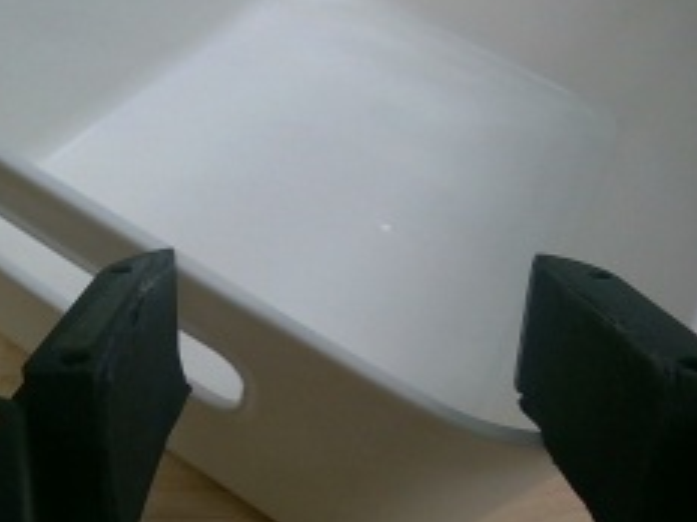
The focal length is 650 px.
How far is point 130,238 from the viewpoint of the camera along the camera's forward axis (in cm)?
9.7

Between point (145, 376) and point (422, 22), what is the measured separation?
1.033 ft

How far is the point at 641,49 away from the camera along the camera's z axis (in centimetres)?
31.0

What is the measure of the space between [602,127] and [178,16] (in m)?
0.20

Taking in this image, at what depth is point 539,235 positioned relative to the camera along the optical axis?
0.27 metres

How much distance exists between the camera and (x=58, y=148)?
9.32 inches

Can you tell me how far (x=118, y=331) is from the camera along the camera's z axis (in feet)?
0.24

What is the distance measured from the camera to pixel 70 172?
0.760ft

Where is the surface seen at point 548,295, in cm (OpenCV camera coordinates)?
(2.8, 0.5, 9.5)

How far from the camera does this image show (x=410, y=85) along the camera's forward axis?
0.31 m

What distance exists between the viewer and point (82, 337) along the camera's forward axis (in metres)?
0.07

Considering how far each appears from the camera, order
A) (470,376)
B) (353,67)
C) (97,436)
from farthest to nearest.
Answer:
(353,67), (470,376), (97,436)

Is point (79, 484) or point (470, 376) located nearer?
point (79, 484)

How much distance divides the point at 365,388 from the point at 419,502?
3.7cm

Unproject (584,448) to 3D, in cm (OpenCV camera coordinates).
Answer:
(3.0, 2.4, 8.6)

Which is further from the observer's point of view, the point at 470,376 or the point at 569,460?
the point at 470,376

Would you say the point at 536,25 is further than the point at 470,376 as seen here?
Yes

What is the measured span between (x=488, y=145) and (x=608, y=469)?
0.763 feet

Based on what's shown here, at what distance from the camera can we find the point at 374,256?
24.0 cm

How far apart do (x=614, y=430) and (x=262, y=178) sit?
0.19 metres

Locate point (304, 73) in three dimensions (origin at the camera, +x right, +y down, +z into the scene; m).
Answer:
(-0.021, -0.086, 0.301)

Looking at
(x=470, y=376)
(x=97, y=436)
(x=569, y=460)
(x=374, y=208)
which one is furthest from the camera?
(x=374, y=208)

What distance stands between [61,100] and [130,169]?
0.03 meters
